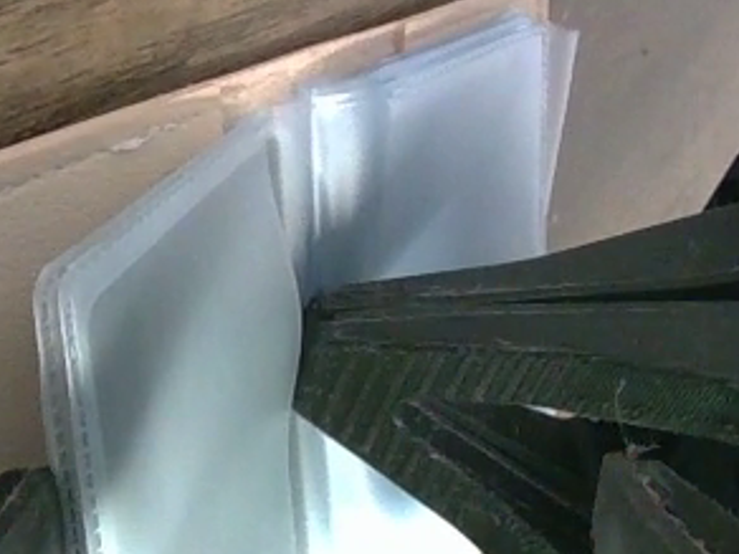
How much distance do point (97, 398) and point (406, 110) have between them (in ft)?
0.25

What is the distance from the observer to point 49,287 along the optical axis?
8.8 centimetres

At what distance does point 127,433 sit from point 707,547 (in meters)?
0.05

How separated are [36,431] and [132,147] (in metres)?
0.03

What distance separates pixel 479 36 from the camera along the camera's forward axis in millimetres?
170

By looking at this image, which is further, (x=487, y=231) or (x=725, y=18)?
(x=725, y=18)

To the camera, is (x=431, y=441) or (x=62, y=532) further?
(x=431, y=441)

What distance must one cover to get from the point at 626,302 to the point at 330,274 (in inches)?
1.66

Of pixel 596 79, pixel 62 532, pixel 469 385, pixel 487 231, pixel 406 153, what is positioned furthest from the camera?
pixel 596 79

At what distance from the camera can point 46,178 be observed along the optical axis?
10.2 cm

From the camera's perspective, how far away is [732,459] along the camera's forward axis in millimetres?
138

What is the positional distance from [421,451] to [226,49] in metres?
0.06

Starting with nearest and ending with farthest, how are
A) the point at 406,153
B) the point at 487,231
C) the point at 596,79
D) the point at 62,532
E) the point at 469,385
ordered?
1. the point at 62,532
2. the point at 469,385
3. the point at 406,153
4. the point at 487,231
5. the point at 596,79

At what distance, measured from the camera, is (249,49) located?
0.430 ft

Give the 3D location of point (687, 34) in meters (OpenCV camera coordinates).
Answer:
(0.107, -0.082, 0.330)

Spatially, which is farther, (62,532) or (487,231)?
(487,231)

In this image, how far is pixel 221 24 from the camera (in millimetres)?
125

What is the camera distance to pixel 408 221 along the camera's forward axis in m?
0.16

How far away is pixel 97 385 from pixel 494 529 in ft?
0.24

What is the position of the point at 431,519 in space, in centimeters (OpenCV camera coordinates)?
(1.1, 4.2, 18.0)

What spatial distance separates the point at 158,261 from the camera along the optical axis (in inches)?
4.04

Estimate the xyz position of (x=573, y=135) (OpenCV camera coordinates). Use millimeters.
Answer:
(51, -36, 248)

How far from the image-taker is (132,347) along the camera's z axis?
98 mm
